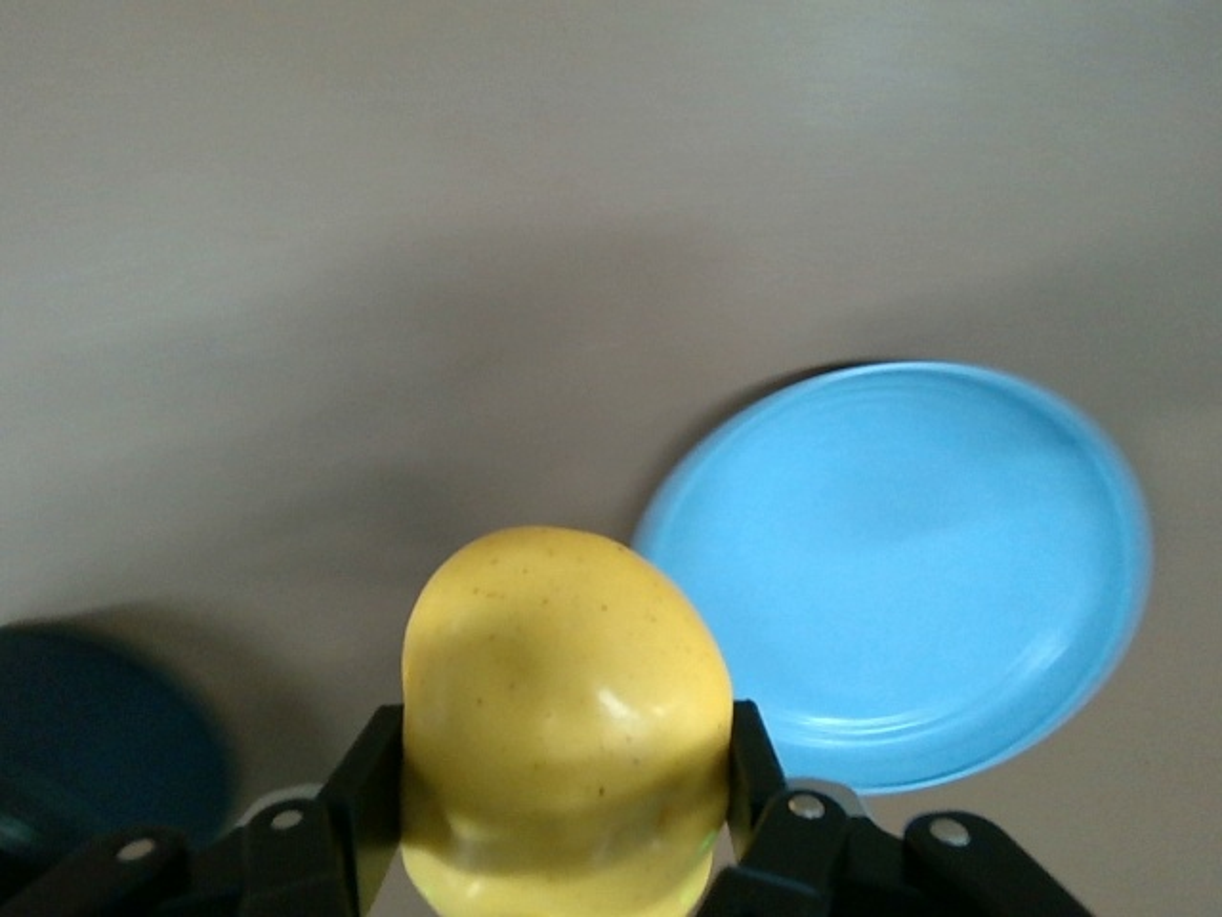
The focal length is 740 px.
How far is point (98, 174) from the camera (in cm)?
27.5
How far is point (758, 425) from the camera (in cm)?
28.5
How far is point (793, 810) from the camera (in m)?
0.11
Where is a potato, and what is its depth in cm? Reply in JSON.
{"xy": [566, 721], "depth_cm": 12.5}
